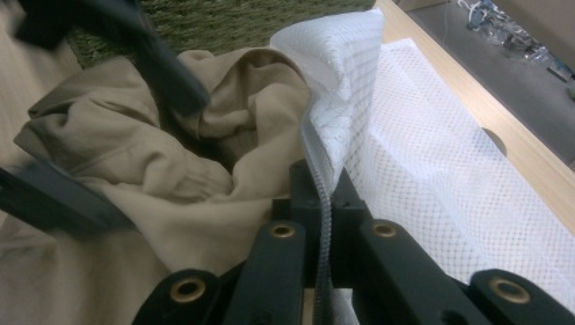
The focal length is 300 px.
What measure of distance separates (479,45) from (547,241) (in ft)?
4.65

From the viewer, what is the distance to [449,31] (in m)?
1.39

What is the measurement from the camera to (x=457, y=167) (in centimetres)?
33.0

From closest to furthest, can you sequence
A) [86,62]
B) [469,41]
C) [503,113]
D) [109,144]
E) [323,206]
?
[323,206] < [109,144] < [86,62] < [503,113] < [469,41]

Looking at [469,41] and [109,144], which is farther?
[469,41]

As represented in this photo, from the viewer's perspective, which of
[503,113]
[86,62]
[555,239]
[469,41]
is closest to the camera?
[86,62]

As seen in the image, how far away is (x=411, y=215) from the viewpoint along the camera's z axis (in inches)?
11.22

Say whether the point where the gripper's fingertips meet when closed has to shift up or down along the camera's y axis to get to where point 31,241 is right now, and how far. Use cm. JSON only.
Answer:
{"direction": "down", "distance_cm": 4.9}

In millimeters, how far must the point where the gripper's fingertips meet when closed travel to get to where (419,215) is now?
218

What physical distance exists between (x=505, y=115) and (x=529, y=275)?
0.688 feet

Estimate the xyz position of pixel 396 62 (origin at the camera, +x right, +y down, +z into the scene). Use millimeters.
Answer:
(145, -132, 389)

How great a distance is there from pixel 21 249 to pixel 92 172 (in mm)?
102

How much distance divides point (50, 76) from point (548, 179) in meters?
0.55

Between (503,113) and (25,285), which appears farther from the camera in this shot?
(503,113)

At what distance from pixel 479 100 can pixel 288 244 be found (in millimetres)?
426

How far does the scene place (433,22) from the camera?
4.553 ft

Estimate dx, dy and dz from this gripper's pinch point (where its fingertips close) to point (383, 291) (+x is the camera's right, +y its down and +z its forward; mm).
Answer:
(10, 19, -54)

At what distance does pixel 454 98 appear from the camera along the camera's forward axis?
0.38 meters

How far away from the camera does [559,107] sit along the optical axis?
1318mm

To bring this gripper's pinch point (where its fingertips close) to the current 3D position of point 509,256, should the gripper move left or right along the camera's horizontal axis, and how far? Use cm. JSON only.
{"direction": "right", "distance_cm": 21.2}

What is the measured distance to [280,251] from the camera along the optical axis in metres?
0.07

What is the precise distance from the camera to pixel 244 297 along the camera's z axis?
0.169 feet

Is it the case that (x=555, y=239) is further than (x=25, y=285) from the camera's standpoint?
Yes

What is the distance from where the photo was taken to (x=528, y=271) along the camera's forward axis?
287 millimetres

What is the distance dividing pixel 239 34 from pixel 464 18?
157.2 cm

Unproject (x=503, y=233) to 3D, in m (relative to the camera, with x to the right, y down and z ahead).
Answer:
(0.224, 0.074, 0.302)

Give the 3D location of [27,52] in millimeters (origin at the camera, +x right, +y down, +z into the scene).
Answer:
(-242, -103, 274)
